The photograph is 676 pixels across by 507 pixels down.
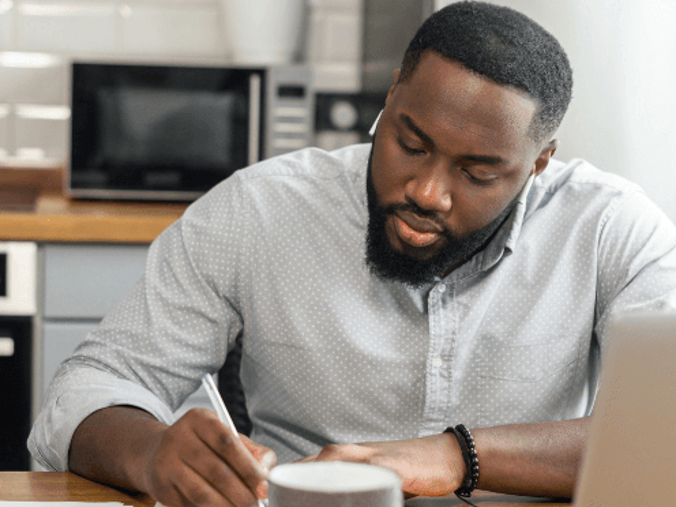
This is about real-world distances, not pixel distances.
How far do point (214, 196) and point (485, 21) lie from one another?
0.41m

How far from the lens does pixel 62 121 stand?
2.64m

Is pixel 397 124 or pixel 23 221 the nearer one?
pixel 397 124

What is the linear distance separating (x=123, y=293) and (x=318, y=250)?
0.85 meters

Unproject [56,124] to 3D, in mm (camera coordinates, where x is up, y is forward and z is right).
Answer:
(316, 2640, -689)

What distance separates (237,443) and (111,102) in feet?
5.13

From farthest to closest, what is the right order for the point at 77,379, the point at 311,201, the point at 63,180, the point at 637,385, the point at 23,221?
1. the point at 63,180
2. the point at 23,221
3. the point at 311,201
4. the point at 77,379
5. the point at 637,385

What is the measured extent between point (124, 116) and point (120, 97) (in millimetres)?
40

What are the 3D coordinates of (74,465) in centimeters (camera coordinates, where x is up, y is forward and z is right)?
(-20, 103, -25)

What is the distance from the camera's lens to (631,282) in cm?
124

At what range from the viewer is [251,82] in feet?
7.49

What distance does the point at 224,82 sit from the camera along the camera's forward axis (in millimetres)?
2285

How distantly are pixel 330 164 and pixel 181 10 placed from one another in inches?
55.3

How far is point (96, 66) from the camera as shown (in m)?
2.24

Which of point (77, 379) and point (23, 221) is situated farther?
point (23, 221)

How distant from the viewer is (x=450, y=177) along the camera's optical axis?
1.13 m

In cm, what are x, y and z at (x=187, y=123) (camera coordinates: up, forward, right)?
(28, 229, -32)

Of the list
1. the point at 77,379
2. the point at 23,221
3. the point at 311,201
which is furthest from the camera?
the point at 23,221

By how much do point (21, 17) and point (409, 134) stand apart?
5.75 feet

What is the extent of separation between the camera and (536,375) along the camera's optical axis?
1.28 metres

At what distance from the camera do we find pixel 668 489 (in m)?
0.64

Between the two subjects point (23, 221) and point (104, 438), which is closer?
point (104, 438)

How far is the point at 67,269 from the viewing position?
2054 millimetres
